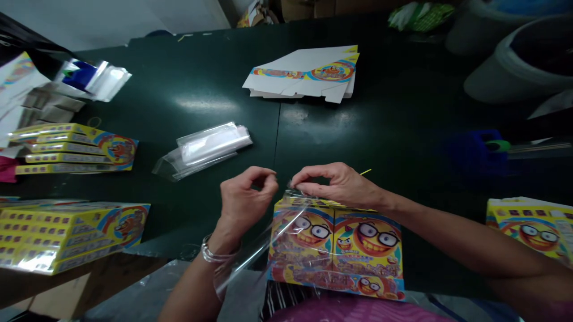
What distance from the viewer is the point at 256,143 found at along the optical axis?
0.46 m

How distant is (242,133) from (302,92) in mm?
262

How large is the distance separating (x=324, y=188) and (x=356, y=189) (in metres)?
0.04

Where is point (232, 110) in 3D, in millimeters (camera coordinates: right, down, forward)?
(-190, -243, 506)

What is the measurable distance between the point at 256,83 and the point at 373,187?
54.5cm

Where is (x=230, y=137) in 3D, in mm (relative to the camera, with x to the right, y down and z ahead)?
(-172, -99, 444)

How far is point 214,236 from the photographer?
188 mm

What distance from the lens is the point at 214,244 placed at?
0.18 meters

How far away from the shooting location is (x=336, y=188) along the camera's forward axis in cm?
17.1

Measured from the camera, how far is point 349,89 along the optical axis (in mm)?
437

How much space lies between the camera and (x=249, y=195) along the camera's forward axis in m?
0.17

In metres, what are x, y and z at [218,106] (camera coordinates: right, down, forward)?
(-0.247, -0.267, 0.518)

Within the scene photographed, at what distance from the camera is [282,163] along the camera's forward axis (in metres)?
0.43

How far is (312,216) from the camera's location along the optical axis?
232 millimetres

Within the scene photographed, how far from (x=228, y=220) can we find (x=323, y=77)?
1.870 ft

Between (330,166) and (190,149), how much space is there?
1.520ft

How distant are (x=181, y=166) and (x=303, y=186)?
1.491 ft

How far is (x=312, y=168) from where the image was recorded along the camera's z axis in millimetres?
184

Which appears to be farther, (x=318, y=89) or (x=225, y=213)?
(x=318, y=89)
